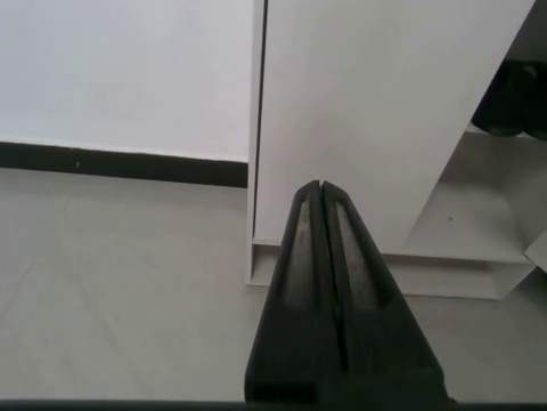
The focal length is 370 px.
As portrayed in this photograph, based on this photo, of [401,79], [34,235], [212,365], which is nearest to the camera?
[401,79]

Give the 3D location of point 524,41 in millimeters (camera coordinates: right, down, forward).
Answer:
(455, -297, 642)

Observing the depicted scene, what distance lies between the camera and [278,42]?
39.2 cm

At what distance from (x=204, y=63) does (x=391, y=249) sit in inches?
19.35

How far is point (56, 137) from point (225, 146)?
37.3cm

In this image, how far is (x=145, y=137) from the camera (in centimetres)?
83.0

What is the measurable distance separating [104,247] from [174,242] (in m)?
0.142

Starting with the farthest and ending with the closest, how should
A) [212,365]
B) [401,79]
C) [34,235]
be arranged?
1. [34,235]
2. [212,365]
3. [401,79]

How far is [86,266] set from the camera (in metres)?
0.745

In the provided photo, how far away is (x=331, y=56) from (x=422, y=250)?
41.5cm

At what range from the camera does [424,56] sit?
0.398m

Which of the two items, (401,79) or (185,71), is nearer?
(401,79)

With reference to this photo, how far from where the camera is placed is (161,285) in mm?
731

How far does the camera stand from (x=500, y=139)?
2.523 feet

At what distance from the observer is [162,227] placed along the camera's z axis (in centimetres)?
81.3

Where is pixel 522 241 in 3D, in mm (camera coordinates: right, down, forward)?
(487, 70, 692)

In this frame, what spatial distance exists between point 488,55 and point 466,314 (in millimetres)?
566

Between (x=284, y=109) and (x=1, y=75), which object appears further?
(x=1, y=75)

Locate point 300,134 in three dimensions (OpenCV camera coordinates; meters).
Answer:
(0.035, -0.091, 0.472)

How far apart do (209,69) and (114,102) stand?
216 millimetres

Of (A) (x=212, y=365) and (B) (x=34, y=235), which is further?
(B) (x=34, y=235)

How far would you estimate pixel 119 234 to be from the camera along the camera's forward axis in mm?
794

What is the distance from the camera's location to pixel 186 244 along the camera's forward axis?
0.794 metres
